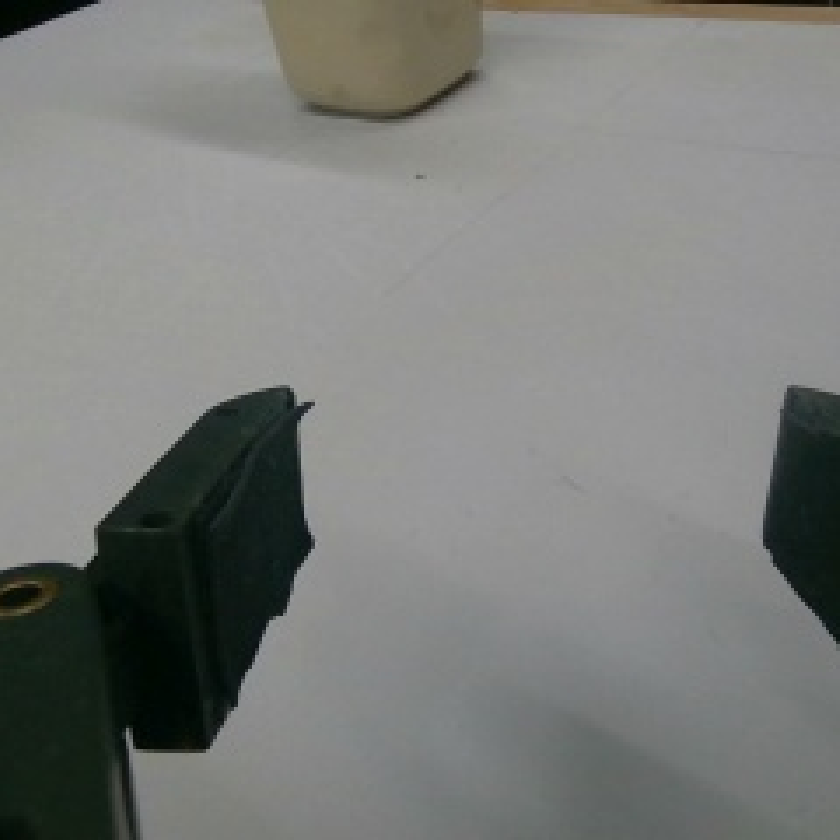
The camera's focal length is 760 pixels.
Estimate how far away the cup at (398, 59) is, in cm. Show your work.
True size ≈ 9.3 cm
Edge pixels: (281, 59), (481, 59)
Size in the image = 481 - 281 = 200 px
Distance from the camera = focal length × true size / size in the image = 760 × 9.3 / 200 = 35.3 cm
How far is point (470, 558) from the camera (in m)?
0.160
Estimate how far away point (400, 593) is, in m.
0.156
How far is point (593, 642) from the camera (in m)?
0.142
